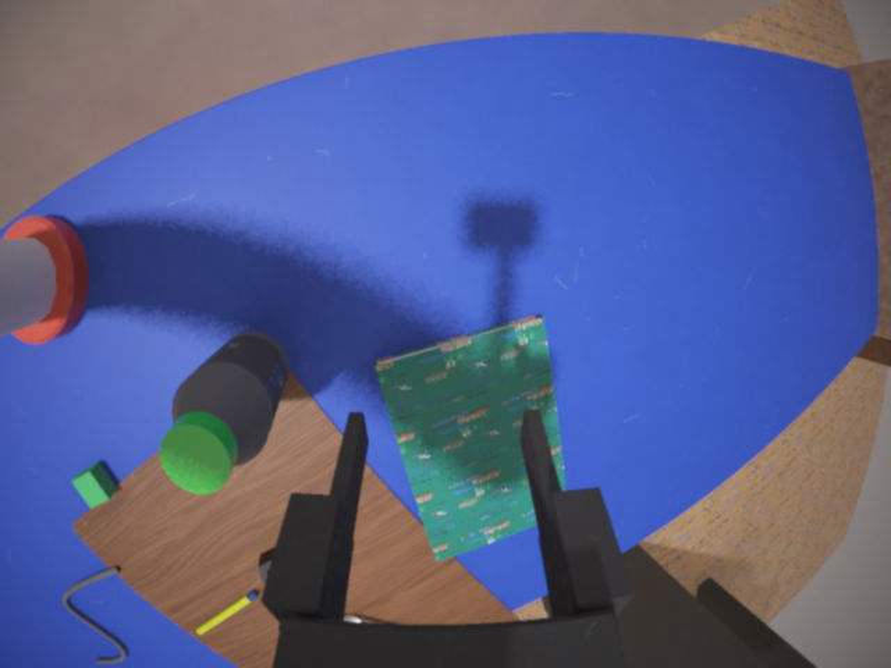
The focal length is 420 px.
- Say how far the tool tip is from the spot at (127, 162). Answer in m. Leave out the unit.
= 0.267
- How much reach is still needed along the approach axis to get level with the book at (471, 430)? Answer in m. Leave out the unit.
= 0.085
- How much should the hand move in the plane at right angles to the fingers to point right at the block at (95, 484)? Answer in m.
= left 0.263, down 0.088
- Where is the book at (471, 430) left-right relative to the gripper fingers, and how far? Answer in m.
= right 0.020
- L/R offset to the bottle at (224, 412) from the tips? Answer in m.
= left 0.089
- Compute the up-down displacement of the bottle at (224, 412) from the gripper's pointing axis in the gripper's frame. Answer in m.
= up 0.018
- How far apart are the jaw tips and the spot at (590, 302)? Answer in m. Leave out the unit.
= 0.193
